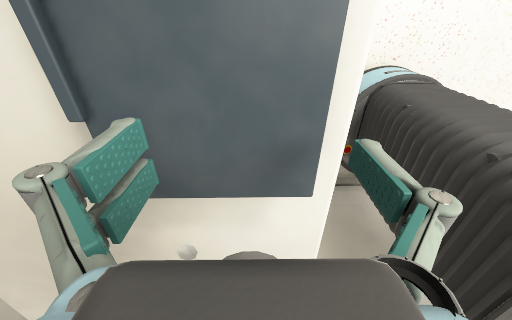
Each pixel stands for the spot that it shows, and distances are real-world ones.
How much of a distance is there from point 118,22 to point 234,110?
8.5 cm

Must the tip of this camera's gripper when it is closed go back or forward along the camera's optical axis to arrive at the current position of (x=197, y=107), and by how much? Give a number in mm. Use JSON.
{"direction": "forward", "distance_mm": 25}

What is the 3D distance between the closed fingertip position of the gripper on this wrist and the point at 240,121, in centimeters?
4.1

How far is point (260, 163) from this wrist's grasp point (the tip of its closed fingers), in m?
0.054

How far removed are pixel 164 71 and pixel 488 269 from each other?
2.121 ft

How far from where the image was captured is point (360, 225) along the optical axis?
1.110 m

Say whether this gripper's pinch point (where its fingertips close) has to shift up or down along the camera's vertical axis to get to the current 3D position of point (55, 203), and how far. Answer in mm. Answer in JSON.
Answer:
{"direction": "down", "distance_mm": 17}

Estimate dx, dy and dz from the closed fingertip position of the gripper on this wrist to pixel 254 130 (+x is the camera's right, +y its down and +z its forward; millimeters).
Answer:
(1, -18, 36)

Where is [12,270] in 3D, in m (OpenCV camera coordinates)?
(-0.405, 0.184, 0.364)

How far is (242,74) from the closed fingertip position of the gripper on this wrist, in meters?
0.055

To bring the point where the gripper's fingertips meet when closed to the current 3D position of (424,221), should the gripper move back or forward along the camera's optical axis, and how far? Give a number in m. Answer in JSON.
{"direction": "back", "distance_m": 0.056}

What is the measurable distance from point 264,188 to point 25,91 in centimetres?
24.3

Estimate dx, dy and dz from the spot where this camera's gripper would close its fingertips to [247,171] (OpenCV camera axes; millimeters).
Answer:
(-5, 15, 57)

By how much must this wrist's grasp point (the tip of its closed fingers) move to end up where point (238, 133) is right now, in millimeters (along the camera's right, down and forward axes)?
(-11, -16, 37)

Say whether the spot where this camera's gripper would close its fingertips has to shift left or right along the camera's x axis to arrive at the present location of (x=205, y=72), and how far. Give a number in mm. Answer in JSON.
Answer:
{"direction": "left", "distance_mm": 31}

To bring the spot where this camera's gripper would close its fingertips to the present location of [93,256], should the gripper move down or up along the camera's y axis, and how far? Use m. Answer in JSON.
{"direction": "down", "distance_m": 0.028}

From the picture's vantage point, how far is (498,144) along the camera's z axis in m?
0.452

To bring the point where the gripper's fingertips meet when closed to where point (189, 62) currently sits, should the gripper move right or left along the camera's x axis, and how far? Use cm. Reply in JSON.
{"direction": "left", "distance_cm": 4.0}

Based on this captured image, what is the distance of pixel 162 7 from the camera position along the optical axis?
0.126 m

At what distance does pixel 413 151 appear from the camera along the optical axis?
629 millimetres
